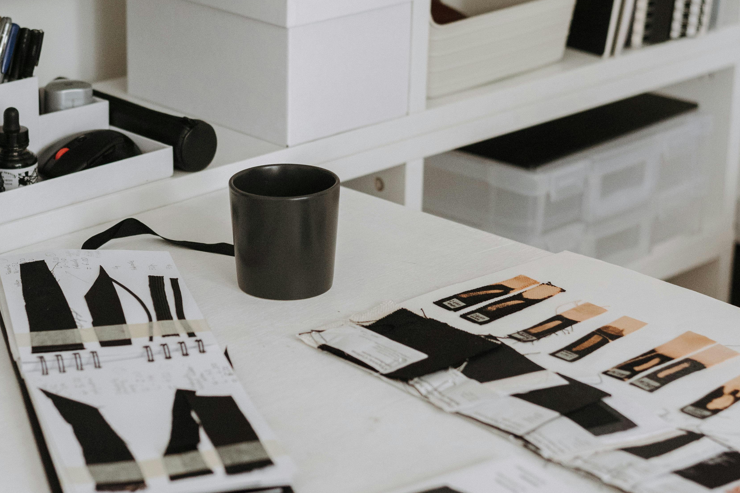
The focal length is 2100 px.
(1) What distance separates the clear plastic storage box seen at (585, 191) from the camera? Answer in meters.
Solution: 2.190 m from the camera.
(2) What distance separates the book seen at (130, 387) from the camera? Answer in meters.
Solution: 1.416 m from the camera.
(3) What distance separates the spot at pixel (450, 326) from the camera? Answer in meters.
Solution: 1.526 m from the camera.
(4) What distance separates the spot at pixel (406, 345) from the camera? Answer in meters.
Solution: 1.498 m from the camera.
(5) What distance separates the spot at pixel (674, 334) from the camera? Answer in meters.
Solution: 1.526 m from the camera.
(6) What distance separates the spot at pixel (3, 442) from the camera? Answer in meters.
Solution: 1.376 m from the camera.
